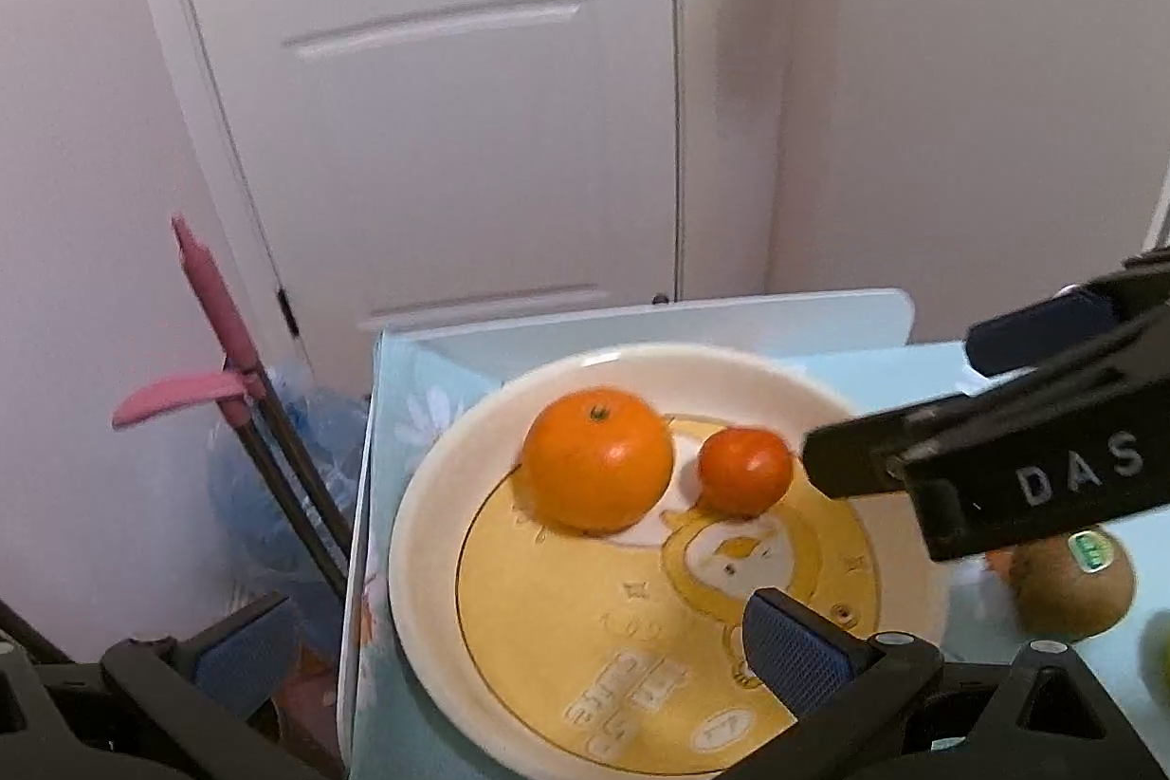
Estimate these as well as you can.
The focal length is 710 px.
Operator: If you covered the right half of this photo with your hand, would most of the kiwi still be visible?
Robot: no
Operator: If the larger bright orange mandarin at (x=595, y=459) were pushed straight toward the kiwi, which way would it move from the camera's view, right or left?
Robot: right
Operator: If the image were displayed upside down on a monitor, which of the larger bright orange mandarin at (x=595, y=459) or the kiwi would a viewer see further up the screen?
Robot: the kiwi
